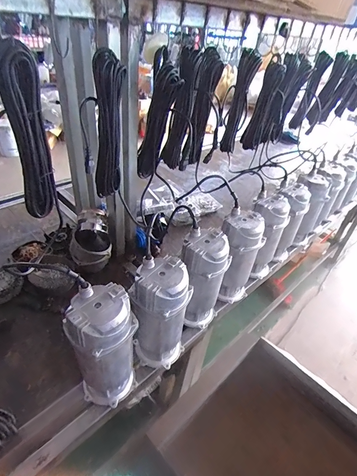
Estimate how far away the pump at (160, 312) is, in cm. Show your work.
Edges: (168, 255), (146, 365)
True size ≈ 28.1 cm
Size in pixels = sqrt((168 - 146)^2 + (365 - 255)^2) = 112 px
Focal length ≈ 290 px
Distance = focal length * true size / size in pixels = 290 * 28.1 / 112 = 72.8 cm
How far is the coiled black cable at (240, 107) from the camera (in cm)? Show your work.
Edges: (254, 50), (223, 152)
True size ≈ 40.1 cm
Size in pixels = sqrt((254 - 223)^2 + (152 - 50)^2) = 107 px
Distance = focal length * true size / size in pixels = 290 * 40.1 / 107 = 108.7 cm
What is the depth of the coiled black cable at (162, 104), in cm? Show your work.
Edges: (166, 45), (143, 178)
True size ≈ 39.9 cm
Size in pixels = sqrt((166 - 143)^2 + (178 - 45)^2) = 135 px
Distance = focal length * true size / size in pixels = 290 * 39.9 / 135 = 85.7 cm
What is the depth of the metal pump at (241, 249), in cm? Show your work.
Edges: (239, 207), (234, 302)
True size ≈ 30.3 cm
Size in pixels = sqrt((239 - 234)^2 + (302 - 207)^2) = 95 px
Distance = focal length * true size / size in pixels = 290 * 30.3 / 95 = 92.5 cm
